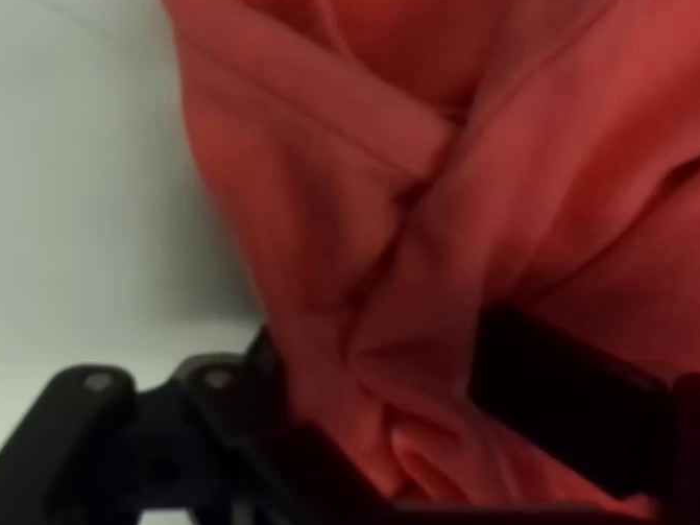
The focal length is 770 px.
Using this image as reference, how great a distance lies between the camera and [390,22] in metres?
0.14

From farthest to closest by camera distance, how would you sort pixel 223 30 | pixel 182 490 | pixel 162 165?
pixel 162 165, pixel 223 30, pixel 182 490

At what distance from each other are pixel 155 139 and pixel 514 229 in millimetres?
71

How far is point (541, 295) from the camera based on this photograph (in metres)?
0.16

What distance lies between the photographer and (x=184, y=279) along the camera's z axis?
6.40 inches

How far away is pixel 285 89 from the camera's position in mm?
135

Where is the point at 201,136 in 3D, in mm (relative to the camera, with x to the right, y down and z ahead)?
(-28, -24, 140)

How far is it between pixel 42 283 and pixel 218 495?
0.07 metres

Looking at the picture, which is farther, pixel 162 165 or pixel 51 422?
pixel 162 165

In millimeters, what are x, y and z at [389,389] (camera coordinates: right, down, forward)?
(6, 20, 124)

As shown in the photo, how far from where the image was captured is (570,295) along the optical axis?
0.16m

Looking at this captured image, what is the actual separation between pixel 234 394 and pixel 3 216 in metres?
0.07

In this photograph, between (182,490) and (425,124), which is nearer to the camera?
(182,490)

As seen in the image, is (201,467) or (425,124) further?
(425,124)

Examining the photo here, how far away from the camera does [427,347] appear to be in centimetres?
14.2

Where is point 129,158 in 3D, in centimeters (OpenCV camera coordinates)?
(-4.5, -2.1, 15.1)

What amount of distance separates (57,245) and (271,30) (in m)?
0.07

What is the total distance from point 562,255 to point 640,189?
19 mm

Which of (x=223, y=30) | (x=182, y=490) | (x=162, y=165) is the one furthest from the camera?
(x=162, y=165)

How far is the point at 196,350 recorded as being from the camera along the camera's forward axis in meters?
0.17

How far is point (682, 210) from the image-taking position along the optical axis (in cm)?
15.9

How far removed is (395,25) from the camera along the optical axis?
0.14m

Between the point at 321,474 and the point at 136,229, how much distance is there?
0.262 feet
